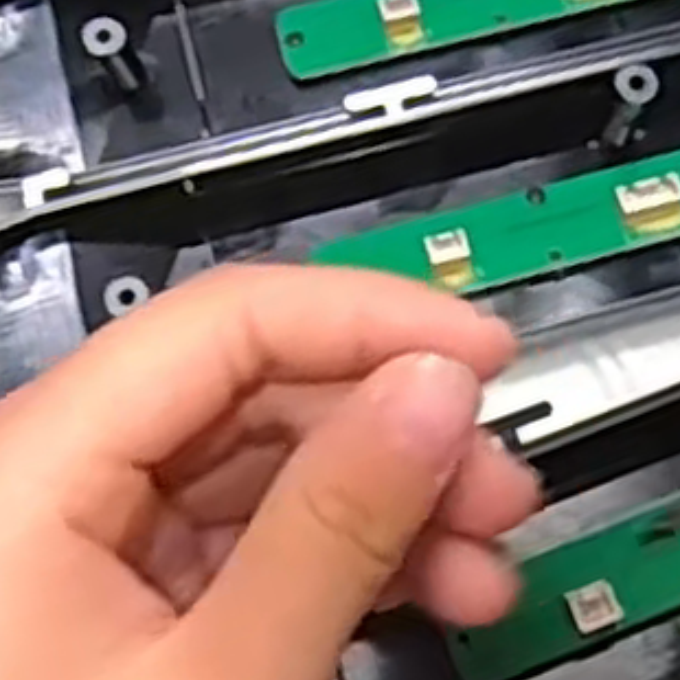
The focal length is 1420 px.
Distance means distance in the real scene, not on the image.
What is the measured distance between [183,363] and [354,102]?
109mm

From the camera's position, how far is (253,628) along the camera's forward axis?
18.5 centimetres

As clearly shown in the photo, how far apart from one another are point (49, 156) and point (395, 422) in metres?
0.146

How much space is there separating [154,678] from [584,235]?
0.144 metres

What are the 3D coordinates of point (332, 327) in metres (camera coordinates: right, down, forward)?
(-0.001, -0.002, 0.200)

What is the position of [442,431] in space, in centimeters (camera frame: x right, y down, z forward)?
(1.4, 1.2, 19.8)

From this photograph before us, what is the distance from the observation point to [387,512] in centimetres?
19.6

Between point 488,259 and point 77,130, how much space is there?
0.096m

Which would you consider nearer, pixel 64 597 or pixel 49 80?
pixel 64 597

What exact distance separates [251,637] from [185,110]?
0.159 m

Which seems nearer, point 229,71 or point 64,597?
point 64,597

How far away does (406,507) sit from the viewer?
19.7 cm

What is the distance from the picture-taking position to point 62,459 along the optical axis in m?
0.184

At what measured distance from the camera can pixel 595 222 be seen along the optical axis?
289mm

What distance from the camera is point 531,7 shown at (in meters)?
0.307

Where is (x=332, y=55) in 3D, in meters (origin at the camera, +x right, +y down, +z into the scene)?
(-0.002, -0.062, 0.309)

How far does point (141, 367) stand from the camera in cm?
19.0

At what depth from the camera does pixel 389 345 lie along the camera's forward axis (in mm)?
202

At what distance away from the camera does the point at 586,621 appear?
0.848 feet

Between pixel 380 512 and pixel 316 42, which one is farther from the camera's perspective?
pixel 316 42

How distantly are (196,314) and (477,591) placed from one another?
6.1cm
